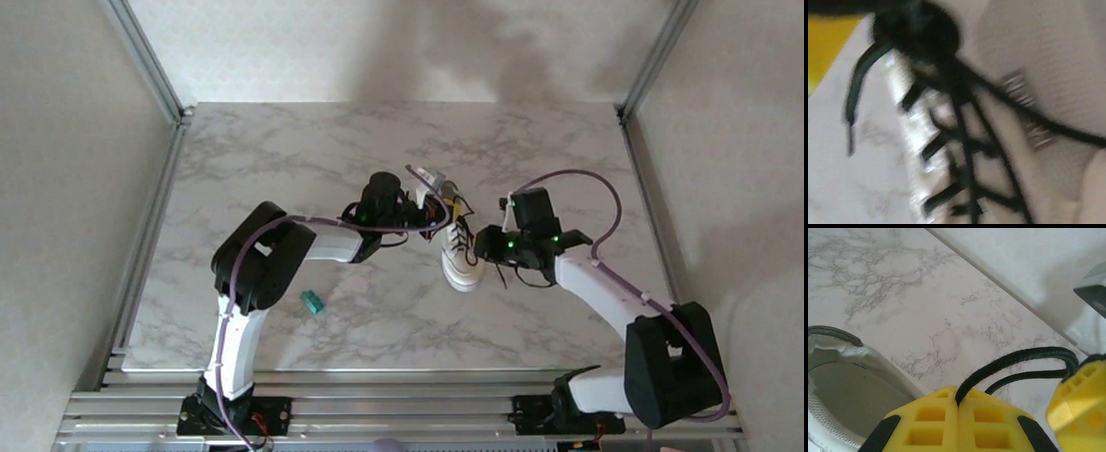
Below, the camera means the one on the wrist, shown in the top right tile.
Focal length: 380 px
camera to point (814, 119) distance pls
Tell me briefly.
274 mm from the camera.
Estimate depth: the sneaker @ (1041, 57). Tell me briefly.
Estimated at 132 mm.
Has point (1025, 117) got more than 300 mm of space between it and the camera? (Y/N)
N
